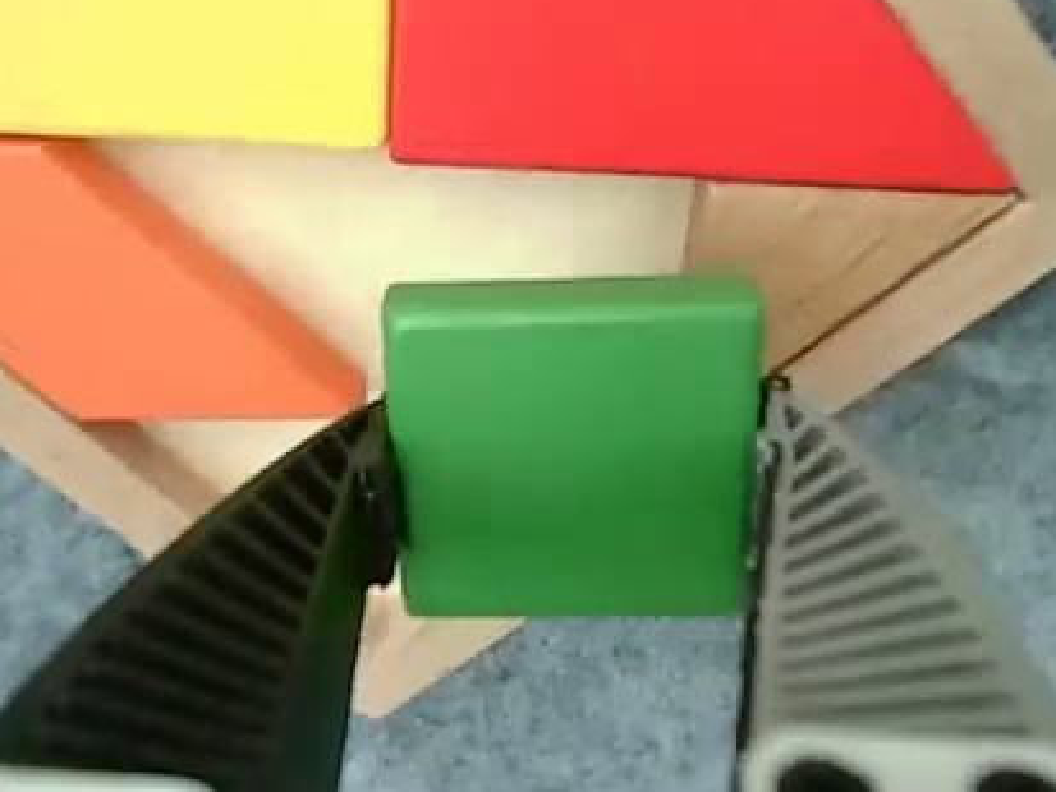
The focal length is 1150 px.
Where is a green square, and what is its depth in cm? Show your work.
Position in the image: (574, 420)
Opposite edges: (397, 447), (753, 447)
Apparent size = 753 - 397 = 356 px
Physical size ≈ 3.6 cm
Distance = focal length × physical size / apparent size = 1150 × 3.6 / 356 = 11.6 cm
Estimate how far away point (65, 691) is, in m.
0.086
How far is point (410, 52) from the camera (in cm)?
11.9
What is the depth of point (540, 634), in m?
0.170
